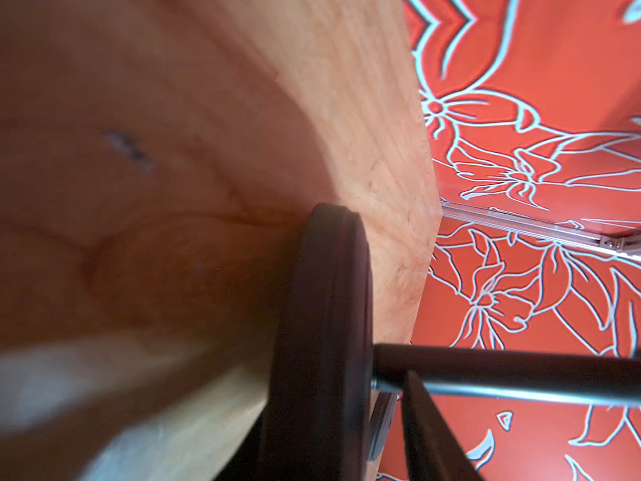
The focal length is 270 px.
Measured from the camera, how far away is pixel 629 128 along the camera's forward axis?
0.228 metres

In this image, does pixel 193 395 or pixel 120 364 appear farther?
pixel 193 395

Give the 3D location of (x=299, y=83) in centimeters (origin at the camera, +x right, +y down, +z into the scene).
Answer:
(-0.7, -5.2, 9.6)

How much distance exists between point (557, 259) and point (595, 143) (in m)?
0.452

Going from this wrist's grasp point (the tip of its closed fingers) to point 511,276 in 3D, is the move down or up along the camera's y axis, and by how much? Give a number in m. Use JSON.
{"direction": "down", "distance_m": 0.039}

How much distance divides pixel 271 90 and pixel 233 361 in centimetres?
8.8

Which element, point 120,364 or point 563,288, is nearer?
point 120,364

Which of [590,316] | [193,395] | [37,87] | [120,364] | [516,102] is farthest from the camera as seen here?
[590,316]

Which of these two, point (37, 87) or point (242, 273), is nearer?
point (37, 87)

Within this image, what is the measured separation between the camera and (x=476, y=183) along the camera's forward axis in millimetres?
505

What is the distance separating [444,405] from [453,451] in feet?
2.549

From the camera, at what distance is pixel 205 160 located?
0.240 ft

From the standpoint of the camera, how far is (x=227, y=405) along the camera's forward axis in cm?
10.5

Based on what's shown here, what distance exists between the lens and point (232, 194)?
8.3 cm

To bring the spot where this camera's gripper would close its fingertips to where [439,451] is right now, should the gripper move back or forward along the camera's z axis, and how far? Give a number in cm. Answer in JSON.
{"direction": "back", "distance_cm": 3.5}

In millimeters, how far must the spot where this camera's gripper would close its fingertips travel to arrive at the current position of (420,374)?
31

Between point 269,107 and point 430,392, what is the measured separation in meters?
0.117

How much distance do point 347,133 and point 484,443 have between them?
2.683ft

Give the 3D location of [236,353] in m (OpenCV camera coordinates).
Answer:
(-0.029, 0.038, 0.102)

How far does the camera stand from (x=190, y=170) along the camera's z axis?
0.231 ft

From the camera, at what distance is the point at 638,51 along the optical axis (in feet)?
0.521

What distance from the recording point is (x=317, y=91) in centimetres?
10.6

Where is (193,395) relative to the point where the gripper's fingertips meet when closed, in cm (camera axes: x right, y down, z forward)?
(-4.9, -0.3, -0.6)

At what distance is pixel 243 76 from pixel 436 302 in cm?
75.7

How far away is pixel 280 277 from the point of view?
11.4 centimetres

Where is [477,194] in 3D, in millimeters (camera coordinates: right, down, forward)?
(350, -97, 562)

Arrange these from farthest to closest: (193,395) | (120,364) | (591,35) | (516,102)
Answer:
(516,102) > (591,35) > (193,395) > (120,364)
